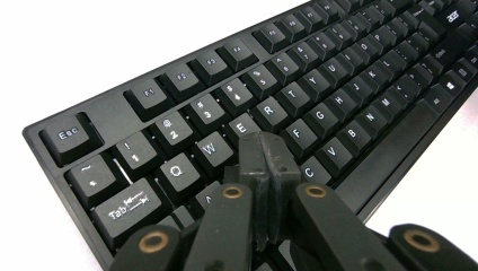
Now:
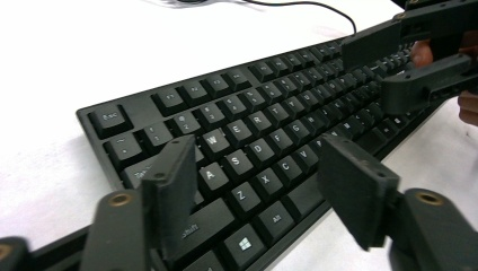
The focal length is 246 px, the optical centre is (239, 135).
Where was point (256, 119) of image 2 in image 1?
[267, 109]
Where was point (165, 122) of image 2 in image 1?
[144, 130]
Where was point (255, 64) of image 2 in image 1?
[261, 28]
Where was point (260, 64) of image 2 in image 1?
[268, 28]
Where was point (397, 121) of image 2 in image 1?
[450, 86]
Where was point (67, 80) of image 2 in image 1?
[16, 79]
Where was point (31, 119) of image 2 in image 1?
out of view
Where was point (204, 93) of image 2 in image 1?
[195, 80]
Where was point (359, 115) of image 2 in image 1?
[400, 85]
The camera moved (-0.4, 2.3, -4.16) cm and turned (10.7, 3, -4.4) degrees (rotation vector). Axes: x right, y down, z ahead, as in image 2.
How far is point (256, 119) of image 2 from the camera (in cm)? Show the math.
In image 1: (267, 109)
Lens distortion: small
With the camera's turn undone = (267, 109) rotated by (-10.7, -3, 4.4) degrees = (254, 157)
Parallax in y = 157 - 119 = 38 px
Pixels from centre = 157 - 135 = 22 px
Depth = (focal length · move down - pixels from centre · move ahead) / parallax = (246 · 2.3 - 22 · (-4.16)) / 38 = (565.8 - (-91.52)) / 38 = 657.32 / 38 = 17.3 cm
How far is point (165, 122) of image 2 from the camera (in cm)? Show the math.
In image 1: (144, 130)
Lens distortion: small
With the camera's turn undone = (144, 130) rotated by (-10.7, -3, 4.4) degrees = (127, 169)
Parallax in y = 169 - 122 = 47 px
Pixels from centre = 169 - 135 = 34 px
Depth = (focal length · move down - pixels from centre · move ahead) / parallax = (246 · 2.3 - 34 · (-4.16)) / 47 = (565.8 - (-141.44)) / 47 = 707.24 / 47 = 15.0 cm
